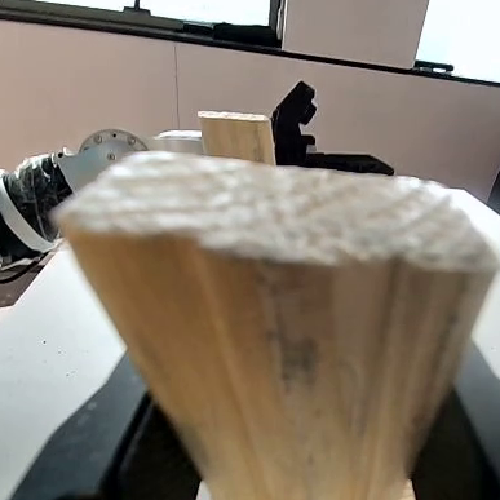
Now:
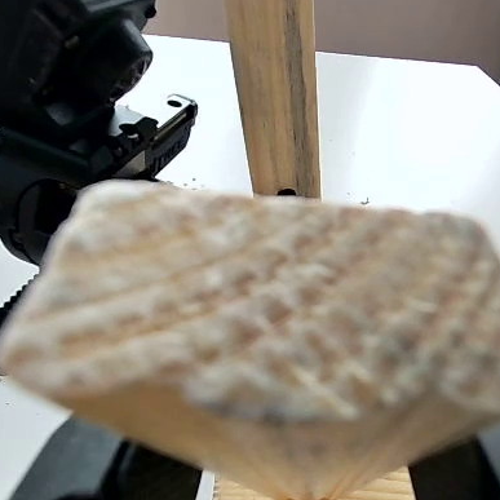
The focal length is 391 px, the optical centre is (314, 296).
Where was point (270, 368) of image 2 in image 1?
moved
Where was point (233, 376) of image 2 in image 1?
moved
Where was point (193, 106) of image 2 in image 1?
hidden
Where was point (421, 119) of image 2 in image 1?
hidden
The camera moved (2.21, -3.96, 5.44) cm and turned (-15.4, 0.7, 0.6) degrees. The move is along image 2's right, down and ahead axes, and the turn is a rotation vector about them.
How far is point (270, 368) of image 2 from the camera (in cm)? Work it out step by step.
In image 1: it moved, so can't triangulate
Depth ≈ 5.1 cm
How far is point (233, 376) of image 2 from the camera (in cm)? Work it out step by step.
In image 1: it moved, so can't triangulate
Depth ≈ 5.0 cm
